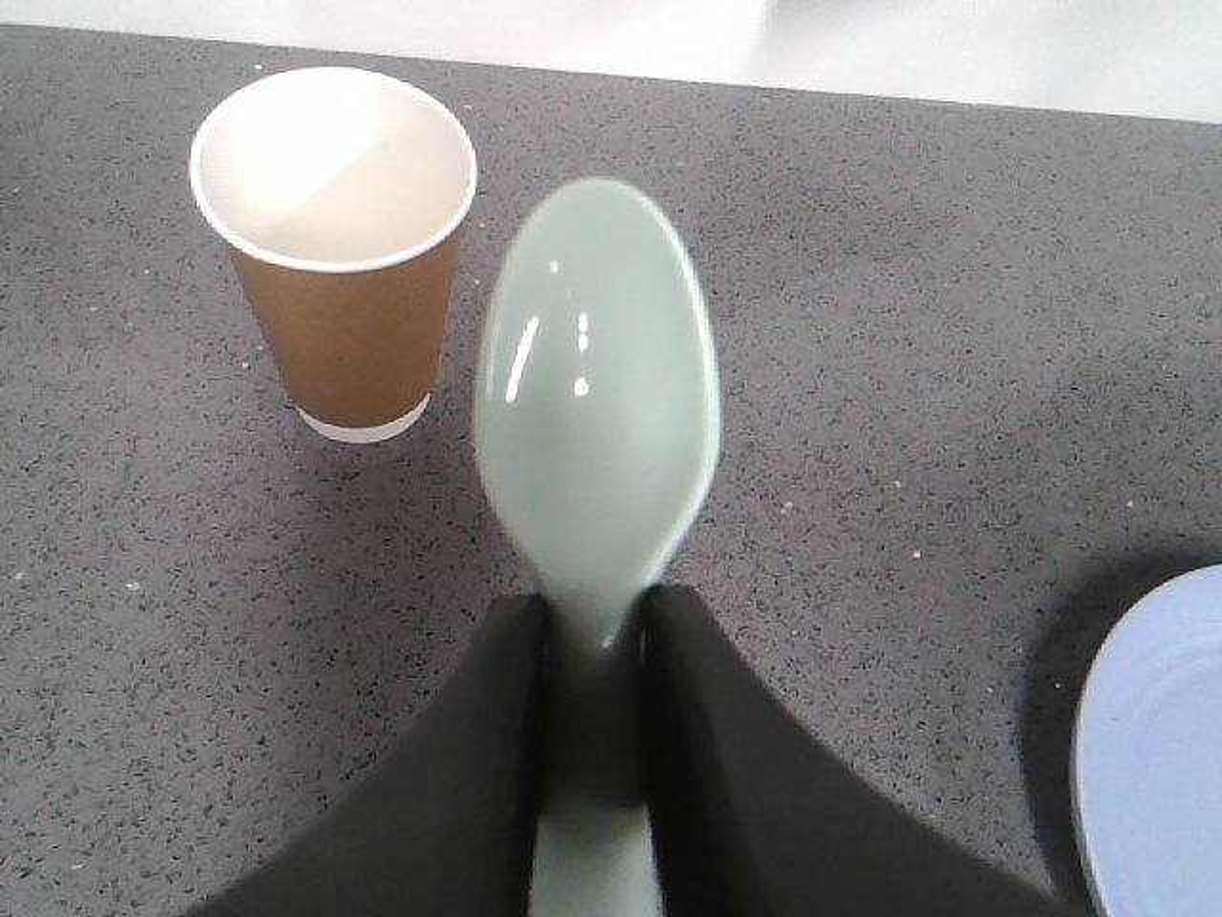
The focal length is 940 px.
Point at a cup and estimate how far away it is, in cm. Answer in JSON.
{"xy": [333, 172], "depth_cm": 34.3}
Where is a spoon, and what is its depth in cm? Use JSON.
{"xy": [596, 377], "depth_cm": 12.4}
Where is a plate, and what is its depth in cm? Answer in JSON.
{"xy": [1148, 730], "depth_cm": 36.6}
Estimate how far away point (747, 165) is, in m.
0.52
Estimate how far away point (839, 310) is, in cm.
47.5
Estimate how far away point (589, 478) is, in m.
0.12
